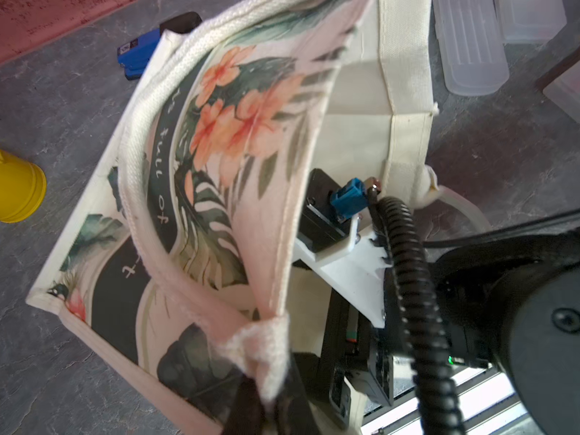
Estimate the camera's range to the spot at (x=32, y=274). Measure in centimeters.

About 31.4 cm from the camera.

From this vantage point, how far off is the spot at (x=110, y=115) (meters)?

Its depth is about 0.372 m.

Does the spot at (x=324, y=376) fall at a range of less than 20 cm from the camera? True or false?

true

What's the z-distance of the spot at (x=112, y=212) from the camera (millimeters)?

It's 202 mm away.

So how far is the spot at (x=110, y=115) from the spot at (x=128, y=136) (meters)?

0.283 m

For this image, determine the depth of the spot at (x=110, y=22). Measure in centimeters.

The depth is 41.6 cm.

